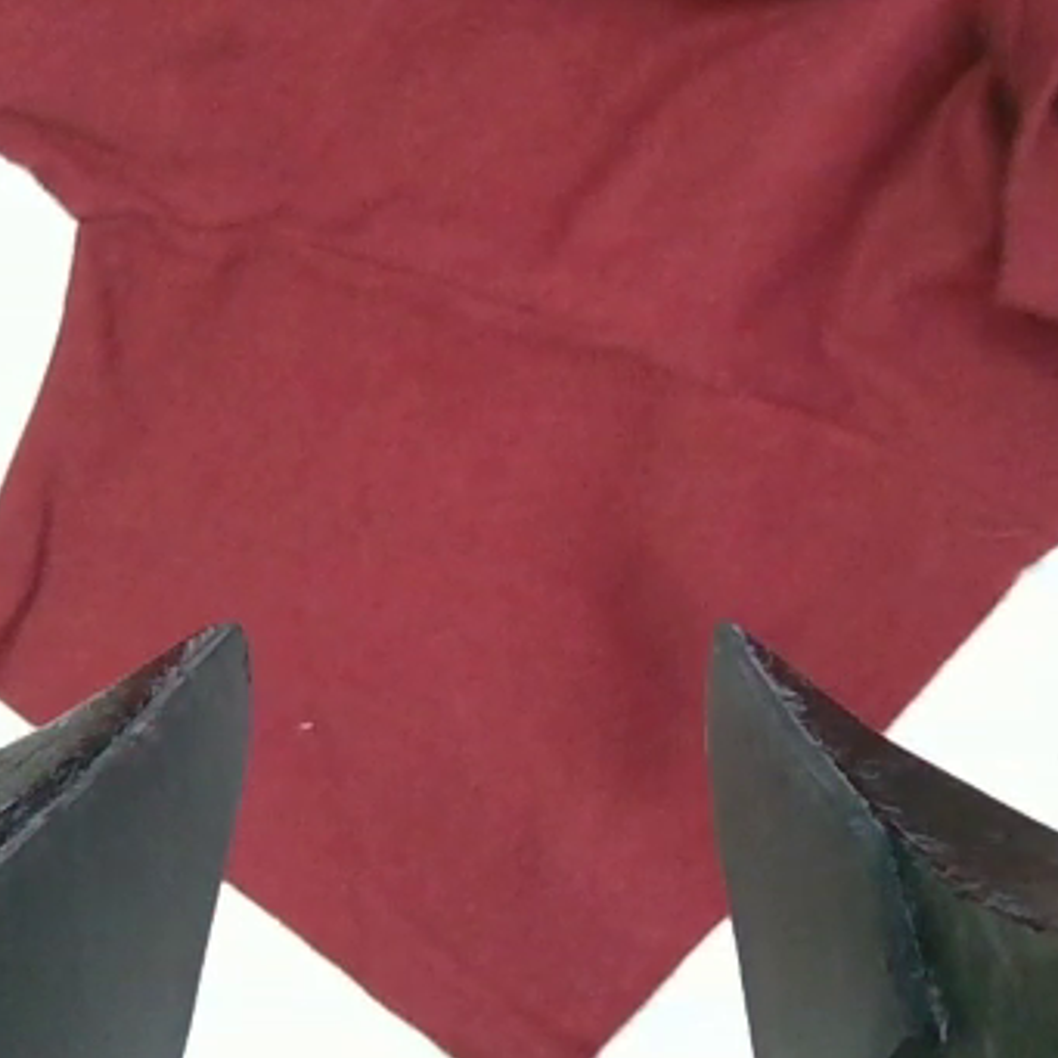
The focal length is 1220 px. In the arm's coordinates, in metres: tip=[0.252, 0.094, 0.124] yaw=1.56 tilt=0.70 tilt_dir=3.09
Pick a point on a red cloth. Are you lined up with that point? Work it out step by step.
Red cloth: at (653, 203)
Spot straight below the gripper: (477, 496)
Gap right in the picture ≈ 0.037 m
Gap up in the picture ≈ 0.062 m
Picture right, in the arm's axes = (cos(yaw), sin(yaw)) = (cos(1.56), sin(1.56)) = (0.011, 1.000)
Picture up, in the arm's axes = (-sin(yaw), cos(yaw)) = (-1.000, 0.011)
Move = gap right · picture right + gap up · picture up = 0.037 · (0.011, 1.000) + 0.062 · (-1.000, 0.011) = (-0.062, 0.038) m
Goal = tip + move = (0.252, 0.094) + (-0.062, 0.038) = (0.190, 0.132) m
Length of the move = √((-0.062)² + 0.038²) = 0.073 m
Lined up (within 0.02 m)? 0.073 ≥ 0.02, so no
